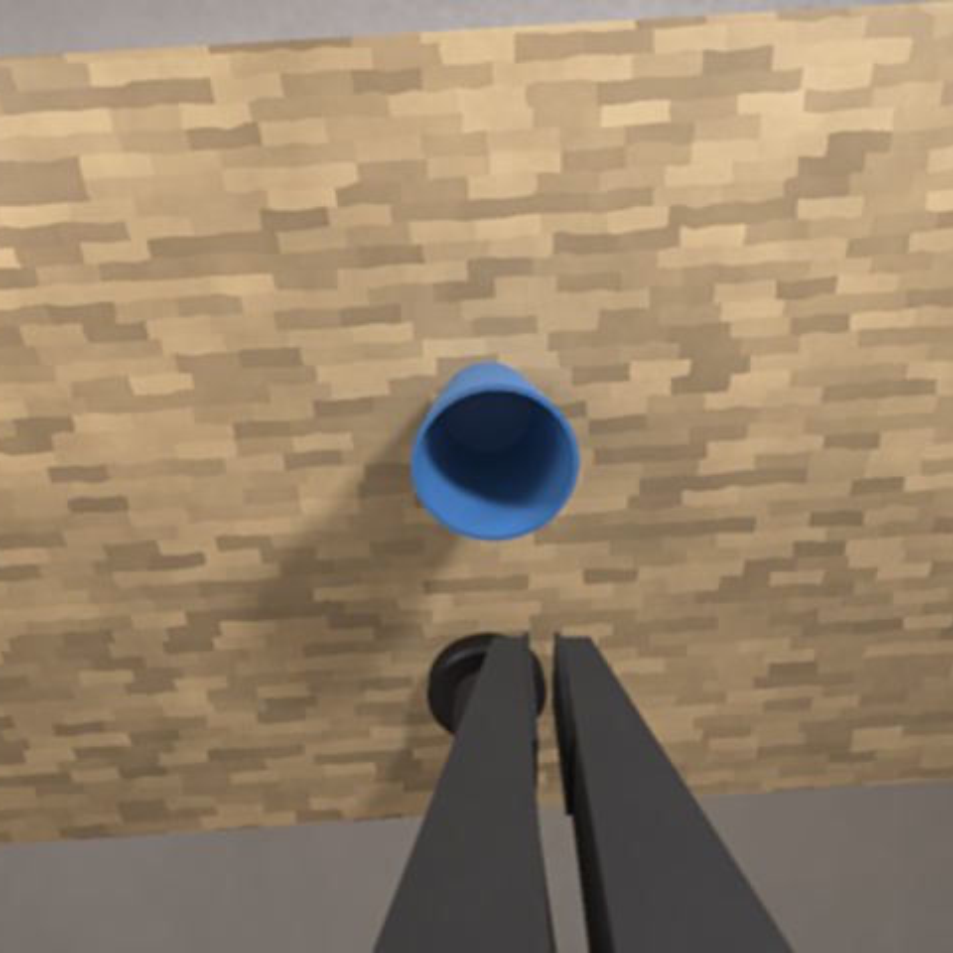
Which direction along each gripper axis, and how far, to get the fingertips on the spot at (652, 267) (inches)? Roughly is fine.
Right by 4 inches, up by 1 inch, forward by 14 inches
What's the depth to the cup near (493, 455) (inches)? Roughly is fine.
Approx. 20 inches
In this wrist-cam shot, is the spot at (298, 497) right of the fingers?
Nope
